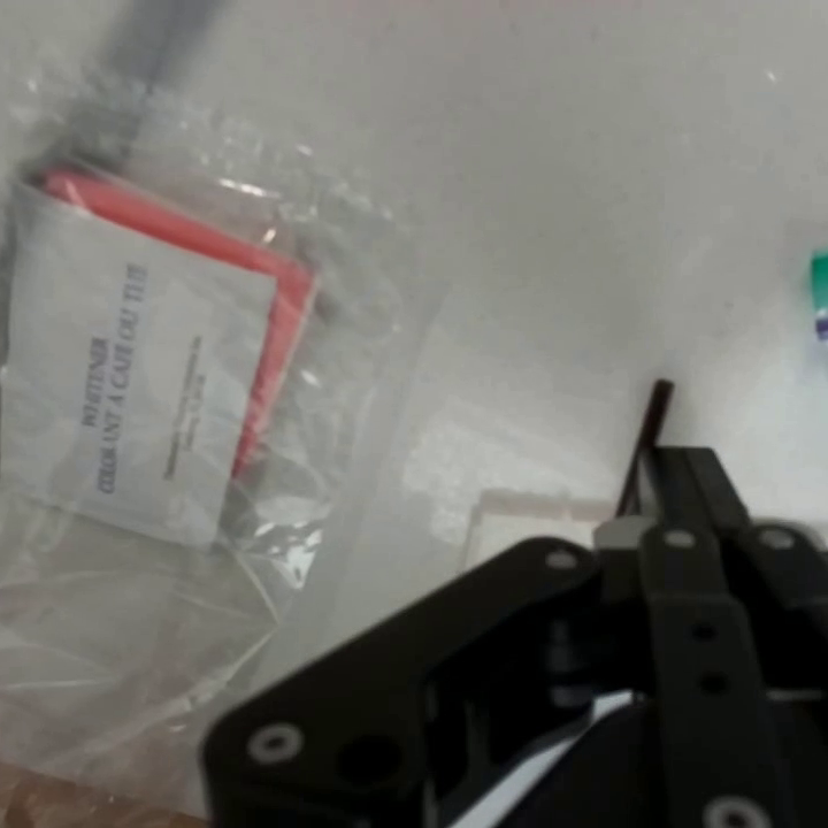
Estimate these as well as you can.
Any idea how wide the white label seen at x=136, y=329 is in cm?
4.3 centimetres
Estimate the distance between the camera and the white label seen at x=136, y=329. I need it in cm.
14.6 centimetres
